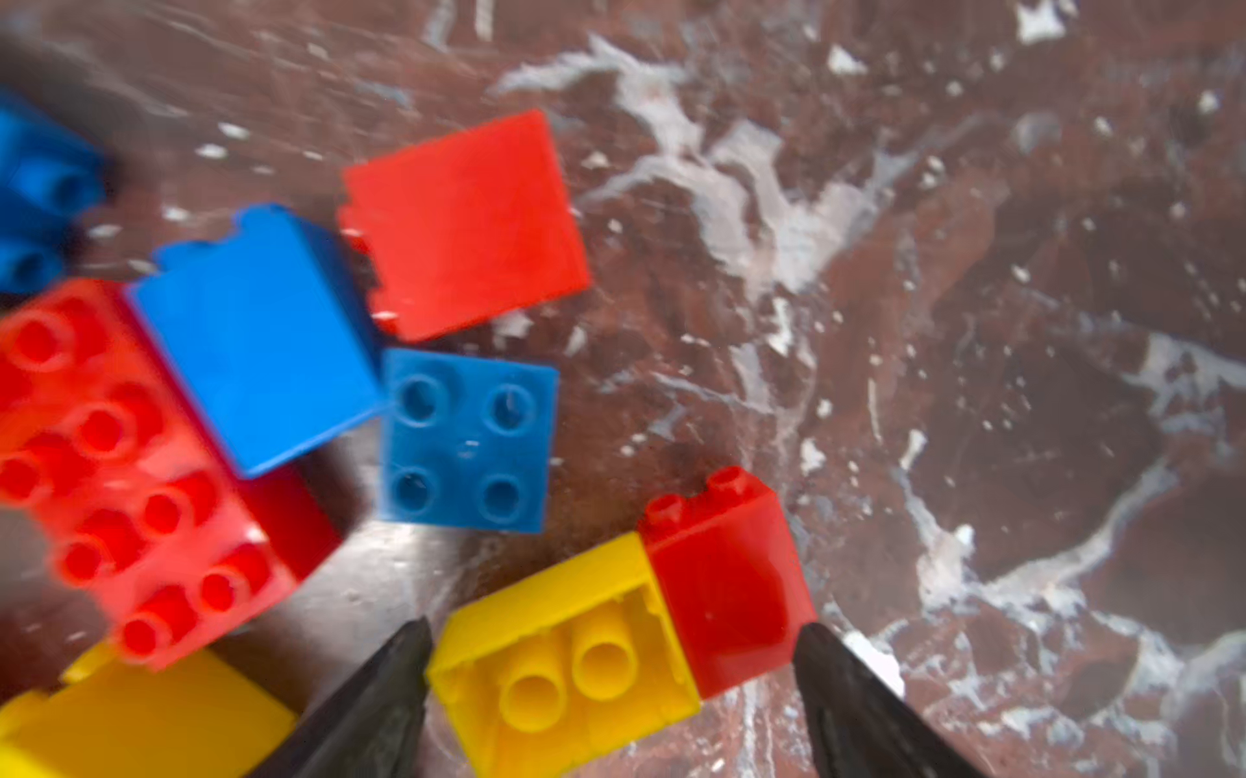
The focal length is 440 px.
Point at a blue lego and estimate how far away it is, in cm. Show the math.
Position in the image: (469, 417)
Endpoints: (455, 527), (472, 358)
Size in the image = √((472 − 455)² + (527 − 358)²) = 170 px
True size ≈ 3.1 cm
Depth = focal length × true size / size in the image = 440 × 3.1 / 170 = 8.0 cm
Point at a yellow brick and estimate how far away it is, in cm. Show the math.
Position in the image: (560, 676)
Endpoints: (449, 717), (669, 620)
Size in the image = √((669 − 449)² + (717 − 620)²) = 240 px
True size ≈ 4.6 cm
Depth = focal length × true size / size in the image = 440 × 4.6 / 240 = 8.4 cm
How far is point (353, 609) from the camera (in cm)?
10.7
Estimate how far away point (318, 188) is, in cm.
9.4
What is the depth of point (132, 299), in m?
0.079
